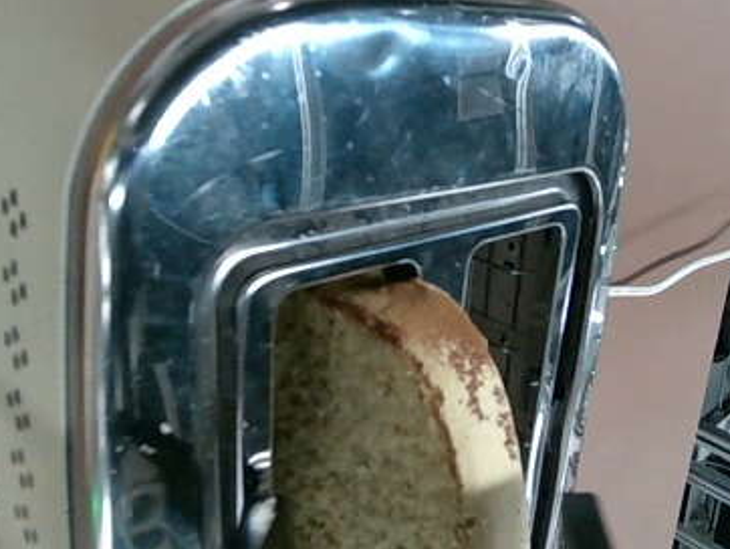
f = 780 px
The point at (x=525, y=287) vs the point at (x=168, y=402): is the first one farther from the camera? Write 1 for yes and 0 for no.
1

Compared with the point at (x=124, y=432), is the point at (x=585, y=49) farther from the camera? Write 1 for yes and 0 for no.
1

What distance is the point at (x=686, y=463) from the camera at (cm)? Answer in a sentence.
I'd say 80.4 centimetres.

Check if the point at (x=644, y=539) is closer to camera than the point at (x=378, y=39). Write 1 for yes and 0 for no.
0

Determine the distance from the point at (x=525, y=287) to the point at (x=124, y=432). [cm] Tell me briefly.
11.2 centimetres

